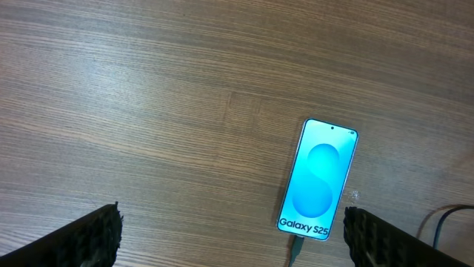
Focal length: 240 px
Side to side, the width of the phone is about 69 mm.
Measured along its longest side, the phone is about 145 mm.
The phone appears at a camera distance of 297 mm.
